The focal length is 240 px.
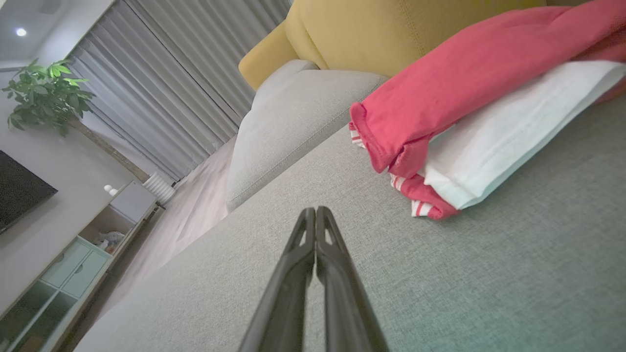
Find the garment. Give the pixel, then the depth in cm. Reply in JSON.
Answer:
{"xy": [469, 117], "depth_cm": 17.7}

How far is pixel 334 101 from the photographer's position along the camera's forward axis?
0.60 metres

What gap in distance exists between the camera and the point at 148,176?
10.047 ft

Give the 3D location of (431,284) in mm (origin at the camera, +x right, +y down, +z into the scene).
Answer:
(71, 54, 143)

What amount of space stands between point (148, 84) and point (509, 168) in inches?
159.27

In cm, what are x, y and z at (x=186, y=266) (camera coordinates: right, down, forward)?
(-19.7, 11.1, 36.8)

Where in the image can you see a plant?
[44,98]

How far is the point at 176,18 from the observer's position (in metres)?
2.83

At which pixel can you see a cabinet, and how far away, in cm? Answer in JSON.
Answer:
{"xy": [73, 263], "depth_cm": 173.4}

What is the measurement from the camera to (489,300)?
0.404ft

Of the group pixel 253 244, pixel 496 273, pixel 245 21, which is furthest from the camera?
pixel 245 21

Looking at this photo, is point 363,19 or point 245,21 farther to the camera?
point 245,21

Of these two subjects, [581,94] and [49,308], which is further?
[49,308]

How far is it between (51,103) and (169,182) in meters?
1.73

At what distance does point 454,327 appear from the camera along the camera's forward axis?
0.12 metres

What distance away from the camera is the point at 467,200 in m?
0.15

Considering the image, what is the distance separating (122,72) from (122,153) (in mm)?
1043

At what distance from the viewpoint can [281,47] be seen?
240.9 centimetres

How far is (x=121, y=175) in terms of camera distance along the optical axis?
2965mm

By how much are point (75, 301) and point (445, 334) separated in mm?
2425
